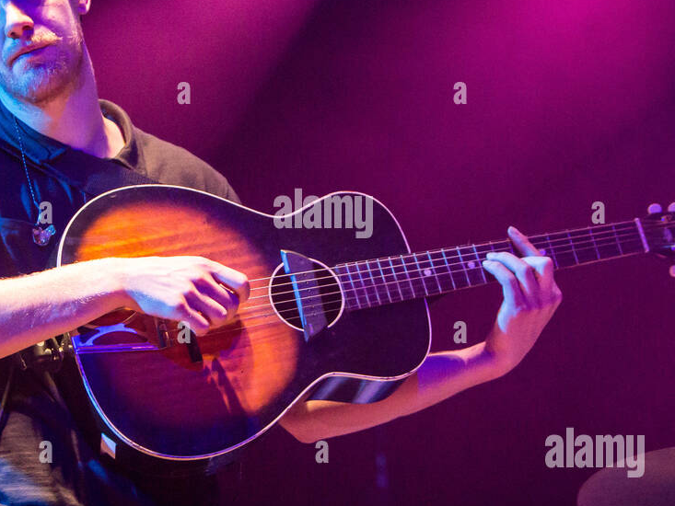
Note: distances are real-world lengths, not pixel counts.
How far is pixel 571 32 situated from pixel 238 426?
2.18 m

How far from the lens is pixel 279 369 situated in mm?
2507

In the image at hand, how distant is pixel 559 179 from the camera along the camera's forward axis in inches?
151

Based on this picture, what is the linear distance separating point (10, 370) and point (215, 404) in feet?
1.51

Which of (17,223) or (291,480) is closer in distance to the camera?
(17,223)

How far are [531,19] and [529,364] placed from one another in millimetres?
1262

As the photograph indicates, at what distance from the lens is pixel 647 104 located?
151 inches

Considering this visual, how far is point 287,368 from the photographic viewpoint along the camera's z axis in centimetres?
252

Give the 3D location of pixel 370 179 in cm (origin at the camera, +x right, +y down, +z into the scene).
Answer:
(12, -26, 373)

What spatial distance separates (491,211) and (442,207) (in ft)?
0.59

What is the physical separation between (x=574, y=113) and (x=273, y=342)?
182 cm

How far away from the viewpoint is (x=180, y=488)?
90.3 inches

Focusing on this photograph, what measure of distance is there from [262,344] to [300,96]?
1396 millimetres

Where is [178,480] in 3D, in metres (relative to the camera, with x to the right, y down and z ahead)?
(-0.35, 0.51, 2.30)

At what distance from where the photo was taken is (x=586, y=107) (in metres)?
3.84

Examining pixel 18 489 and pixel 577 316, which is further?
pixel 577 316

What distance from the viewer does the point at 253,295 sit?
8.32 feet

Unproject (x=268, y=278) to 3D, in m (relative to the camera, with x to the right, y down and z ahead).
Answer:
(-0.17, 0.06, 2.58)

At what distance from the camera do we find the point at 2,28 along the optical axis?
2.52 m

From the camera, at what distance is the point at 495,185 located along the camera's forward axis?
12.5ft
